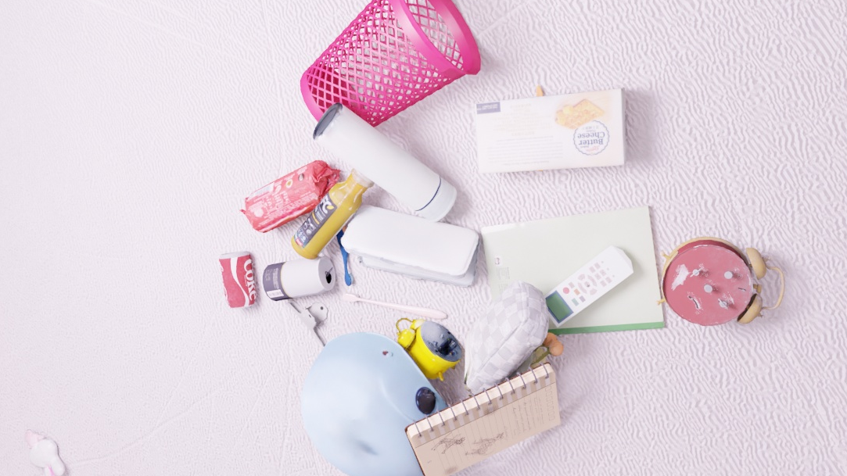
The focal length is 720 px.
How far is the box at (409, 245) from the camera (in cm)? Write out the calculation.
Edges: (343, 231), (475, 261)
True span across the line of sight ~ 21.7 cm
Span in pixels = sqrt((475 - 343)**2 + (261 - 231)**2) = 135 px
Distance from the camera = focal length * true span / span in pixels = 720 * 21.7 / 135 = 115.7 cm
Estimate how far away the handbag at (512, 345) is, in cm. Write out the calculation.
Edges: (545, 299), (464, 380)
True span across the line of sight ~ 16.8 cm
Span in pixels = sqrt((545 - 464)**2 + (380 - 299)**2) = 115 px
Distance from the camera = focal length * true span / span in pixels = 720 * 16.8 / 115 = 105.2 cm
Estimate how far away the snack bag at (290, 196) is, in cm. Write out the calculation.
Edges: (247, 218), (340, 171)
True span across the line of sight ~ 17.1 cm
Span in pixels = sqrt((340 - 247)**2 + (218 - 171)**2) = 104 px
Distance from the camera = focal length * true span / span in pixels = 720 * 17.1 / 104 = 118.4 cm
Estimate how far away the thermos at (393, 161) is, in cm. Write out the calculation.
Edges: (320, 117), (449, 211)
True span across the line of sight ~ 23.4 cm
Span in pixels = sqrt((449 - 320)**2 + (211 - 117)**2) = 160 px
Distance from the camera = focal length * true span / span in pixels = 720 * 23.4 / 160 = 105.3 cm
